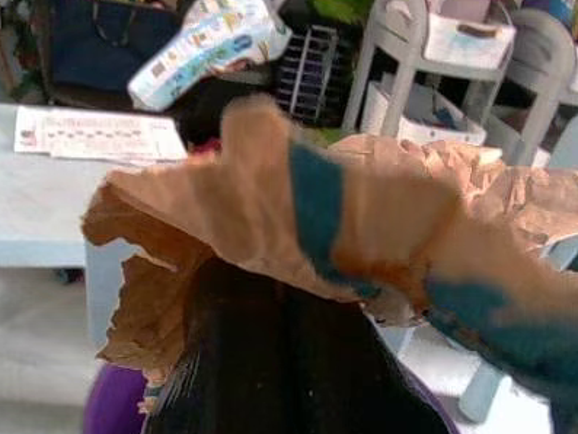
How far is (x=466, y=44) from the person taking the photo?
1355 millimetres

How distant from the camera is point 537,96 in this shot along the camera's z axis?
1.45 m

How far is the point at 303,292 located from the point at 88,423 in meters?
0.38

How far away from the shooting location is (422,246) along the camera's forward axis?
73 mm

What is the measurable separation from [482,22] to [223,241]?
1.52 meters

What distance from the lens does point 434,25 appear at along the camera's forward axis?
4.400ft

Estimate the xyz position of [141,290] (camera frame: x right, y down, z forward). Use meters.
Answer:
(-0.025, 0.013, 0.098)

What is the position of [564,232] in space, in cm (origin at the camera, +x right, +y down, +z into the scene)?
(3.9, 0.2, 9.0)

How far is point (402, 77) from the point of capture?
141.2 cm

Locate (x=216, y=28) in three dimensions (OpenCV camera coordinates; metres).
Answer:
(-0.173, -0.442, 1.392)

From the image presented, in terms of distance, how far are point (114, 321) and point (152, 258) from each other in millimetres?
21

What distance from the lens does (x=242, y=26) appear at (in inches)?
55.01

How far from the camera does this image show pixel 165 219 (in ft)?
0.24

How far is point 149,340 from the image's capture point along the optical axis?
105 millimetres

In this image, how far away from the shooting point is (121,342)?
106mm
